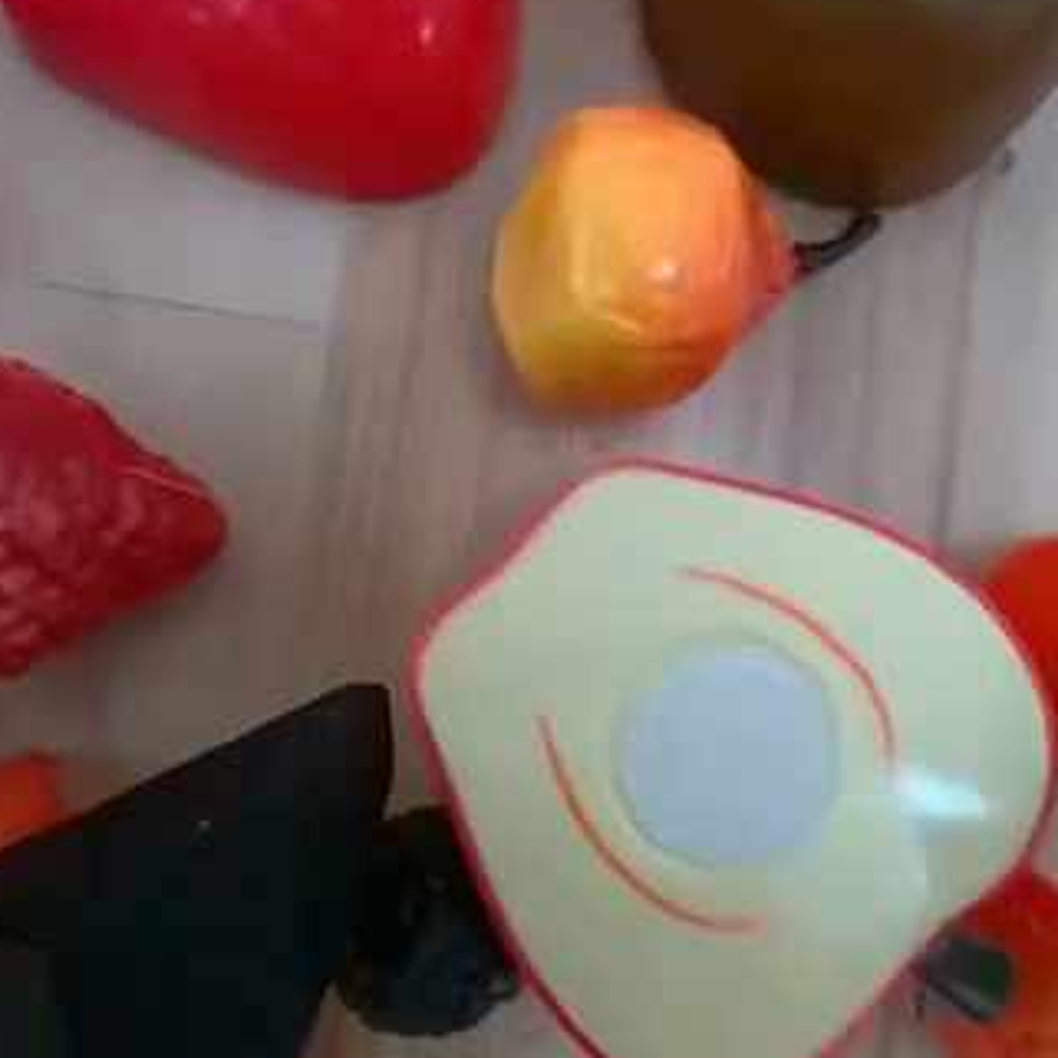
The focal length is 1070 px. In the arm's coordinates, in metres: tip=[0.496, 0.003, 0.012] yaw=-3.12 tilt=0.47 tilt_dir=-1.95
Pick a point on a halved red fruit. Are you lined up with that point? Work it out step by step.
Halved red fruit: pixel (730, 772)
Spot straight below the gripper: (767, 728)
Gap right in the image: about -0.007 m
Gap up in the image: about -0.002 m
Image right, in the arm's axes = (cos(yaw), sin(yaw)) = (cos(-3.12), sin(-3.12)) = (-1.000, -0.022)
Image up, in the arm's axes = (-sin(yaw), cos(yaw)) = (0.022, -1.000)
Move = gap right * image right + gap up * image up = -0.007 * (-1.000, -0.022) + (-0.002) * (0.022, -1.000) = (0.007, 0.002) m
Target = tip + move = (0.496, 0.003) + (0.007, 0.002) = (0.503, 0.005) m
Length of the move = sqrt(0.007^2 + 0.002^2) = 0.007 m
Lined up (within 0.02 m)? 0.007 < 0.02, so yes
